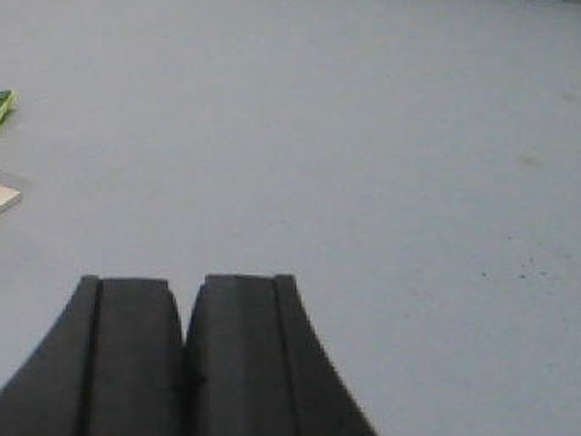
<question>Could you estimate how far the surface at column 324, row 85 is from the camera? Tell me briefly.</question>
<answer>Roughly 2.41 meters.</answer>
<question>what's the gap in depth from the surface at column 178, row 362 to the surface at column 224, row 121
Tell me briefly.</question>
<answer>It's 2.05 meters farther away.</answer>
<question>What distance separates the surface at column 315, row 11 from the camera? Tell me briefly.</question>
<answer>Roughly 2.98 meters.</answer>
<question>what is distance between the surface at column 126, row 253 and the surface at column 26, row 260
Tell me briefly.</question>
<answer>Looks like 0.19 meters.</answer>
<question>Does the surface at column 26, row 260 fall at a range of less than 2 meters from the camera? (yes/no)</question>
<answer>yes</answer>
<question>Tell me the distance between the camera and the surface at column 126, row 253. Tell me briefly.</question>
<answer>Roughly 1.63 meters.</answer>
